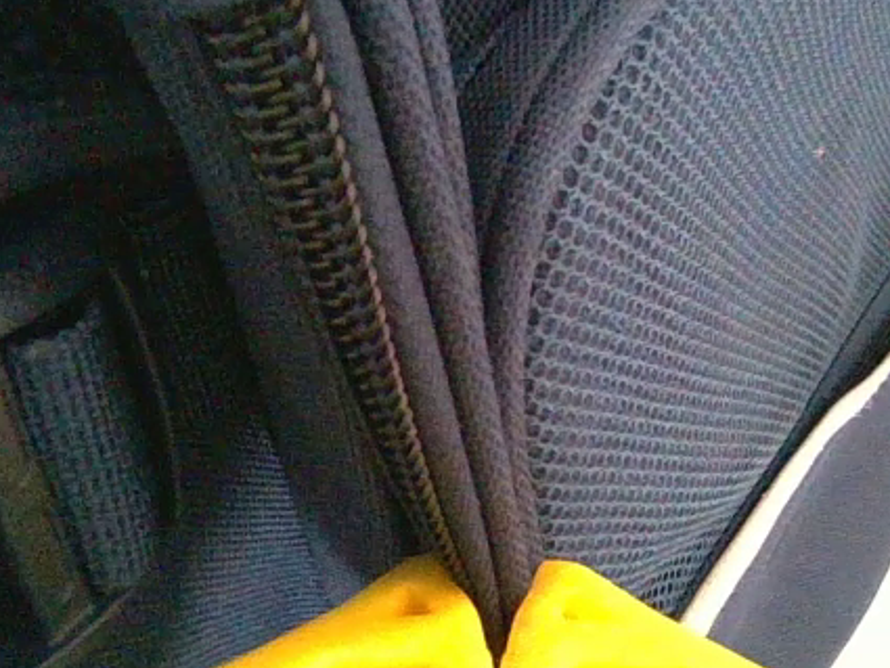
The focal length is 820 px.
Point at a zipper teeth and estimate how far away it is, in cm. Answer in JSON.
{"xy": [317, 260], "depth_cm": 7.3}
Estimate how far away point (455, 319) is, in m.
0.08
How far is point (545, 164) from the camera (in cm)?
8.9
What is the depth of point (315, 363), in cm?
8.3
